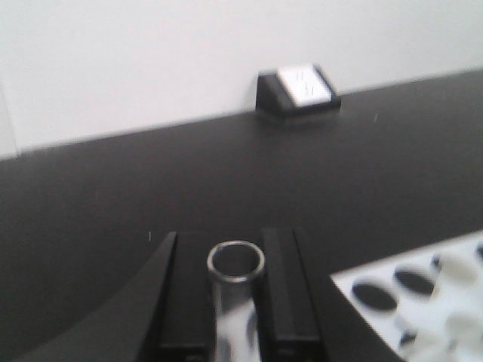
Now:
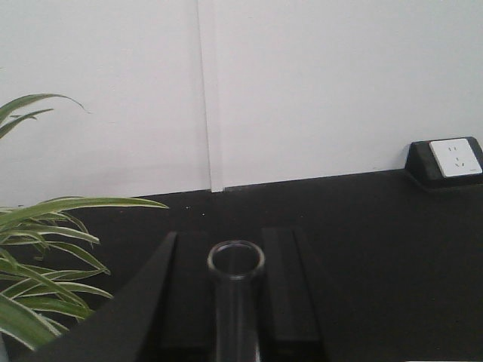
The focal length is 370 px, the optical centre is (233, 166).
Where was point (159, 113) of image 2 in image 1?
out of view
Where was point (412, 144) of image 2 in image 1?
[260, 75]
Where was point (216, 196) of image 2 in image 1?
[8, 165]
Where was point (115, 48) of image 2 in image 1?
out of view
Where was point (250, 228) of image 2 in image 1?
[61, 191]
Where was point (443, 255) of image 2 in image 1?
[314, 176]
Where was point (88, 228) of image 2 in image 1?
out of view
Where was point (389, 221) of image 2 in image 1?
[248, 155]
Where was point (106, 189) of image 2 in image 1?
out of view
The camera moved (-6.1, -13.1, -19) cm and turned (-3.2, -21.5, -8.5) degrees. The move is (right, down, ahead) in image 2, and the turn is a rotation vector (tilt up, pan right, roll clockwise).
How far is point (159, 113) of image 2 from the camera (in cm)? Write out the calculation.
Match in image 1: out of view, so can't triangulate
Depth by eye ≈ 70.7 cm
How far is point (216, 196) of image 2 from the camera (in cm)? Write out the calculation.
Match in image 1: (8, 165)
Lens distortion: small
With the camera's turn undone = (8, 165) rotated by (3.2, 21.5, 8.5) degrees = (172, 126)
Disparity in y = 126 − 196 = -70 px
Pixels from centre = 126 − 166 = -40 px
Depth = (focal length × move down − pixels from centre × move ahead) / disparity = (370 × (-13.1) − (-40) × (-19)) / (-70) = (-4847 − 760) / (-70) = -5607 / (-70) = 80.1 cm
